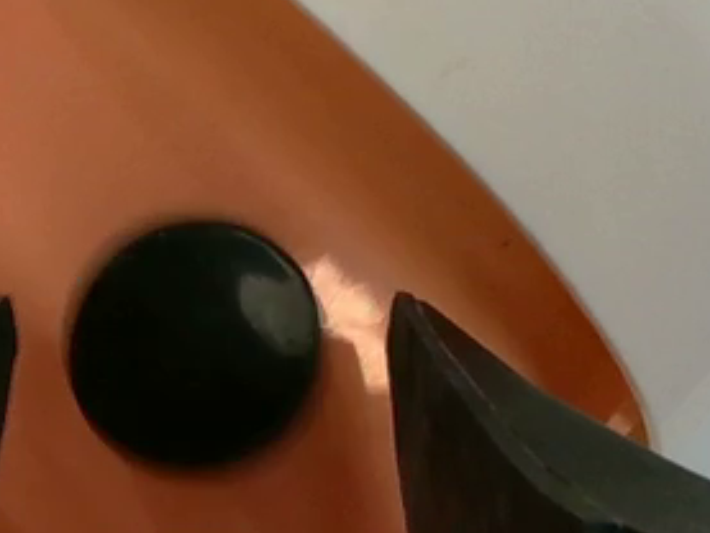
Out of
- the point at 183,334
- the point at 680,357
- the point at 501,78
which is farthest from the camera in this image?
the point at 183,334

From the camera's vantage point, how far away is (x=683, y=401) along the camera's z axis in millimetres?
177

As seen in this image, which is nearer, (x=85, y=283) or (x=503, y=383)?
(x=503, y=383)

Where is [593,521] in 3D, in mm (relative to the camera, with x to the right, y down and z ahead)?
(17, 18, 74)

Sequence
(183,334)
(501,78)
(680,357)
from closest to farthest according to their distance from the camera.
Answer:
1. (501,78)
2. (680,357)
3. (183,334)

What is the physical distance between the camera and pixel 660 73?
0.155 metres

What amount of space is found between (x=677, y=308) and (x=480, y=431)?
0.074 metres

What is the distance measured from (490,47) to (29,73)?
11.1 centimetres

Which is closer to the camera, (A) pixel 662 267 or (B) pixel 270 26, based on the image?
(A) pixel 662 267

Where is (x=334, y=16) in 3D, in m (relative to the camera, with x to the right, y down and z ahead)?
(-0.003, -0.035, 0.140)

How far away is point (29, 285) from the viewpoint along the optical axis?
20.5cm

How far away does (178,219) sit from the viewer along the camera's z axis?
20.9cm

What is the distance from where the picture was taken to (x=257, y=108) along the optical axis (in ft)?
0.699

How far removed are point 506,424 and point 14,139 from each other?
0.477 ft

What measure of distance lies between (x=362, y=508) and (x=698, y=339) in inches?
3.02

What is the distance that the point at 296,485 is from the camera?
0.684 feet

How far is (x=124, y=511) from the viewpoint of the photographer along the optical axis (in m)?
0.204

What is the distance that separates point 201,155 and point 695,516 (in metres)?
0.152

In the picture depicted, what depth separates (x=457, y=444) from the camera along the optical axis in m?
0.112

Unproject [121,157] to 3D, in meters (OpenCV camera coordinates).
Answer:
(-0.050, -0.023, 0.210)

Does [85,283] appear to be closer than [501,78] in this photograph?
No

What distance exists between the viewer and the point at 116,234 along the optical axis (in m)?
0.208

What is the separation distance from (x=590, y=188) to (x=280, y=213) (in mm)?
78
